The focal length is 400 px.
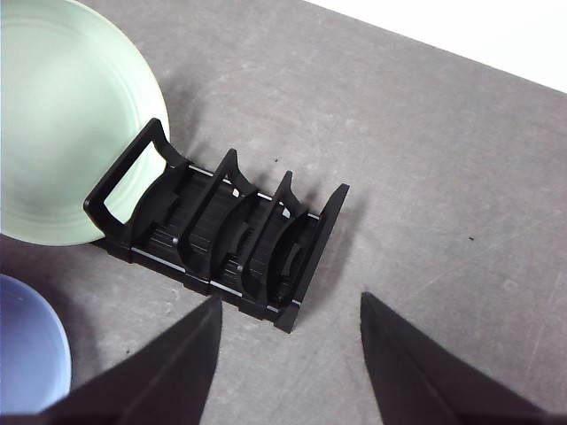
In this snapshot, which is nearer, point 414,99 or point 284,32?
point 414,99

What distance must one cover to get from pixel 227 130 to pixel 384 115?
0.194m

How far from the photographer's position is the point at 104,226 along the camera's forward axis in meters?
0.333

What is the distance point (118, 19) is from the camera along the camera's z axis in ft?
1.759

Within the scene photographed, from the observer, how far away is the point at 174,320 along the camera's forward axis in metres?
0.349

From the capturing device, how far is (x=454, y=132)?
0.494 meters

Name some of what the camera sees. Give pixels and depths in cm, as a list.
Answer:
- rack (221, 235): 36.8 cm
- green plate (63, 116): 34.7 cm

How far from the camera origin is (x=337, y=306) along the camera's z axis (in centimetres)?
37.0

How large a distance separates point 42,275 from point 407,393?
367mm

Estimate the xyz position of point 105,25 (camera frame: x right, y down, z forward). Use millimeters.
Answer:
(-160, -161, 347)

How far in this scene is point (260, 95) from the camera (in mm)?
494

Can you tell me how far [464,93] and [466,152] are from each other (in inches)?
4.01

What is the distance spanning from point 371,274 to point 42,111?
324mm

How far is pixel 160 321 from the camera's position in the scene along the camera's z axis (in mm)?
348

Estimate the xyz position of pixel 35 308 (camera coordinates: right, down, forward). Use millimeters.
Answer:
(-203, 78, 320)

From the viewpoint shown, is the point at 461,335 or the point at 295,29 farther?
the point at 295,29

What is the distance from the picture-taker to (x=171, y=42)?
0.524m

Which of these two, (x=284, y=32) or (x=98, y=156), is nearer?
(x=98, y=156)
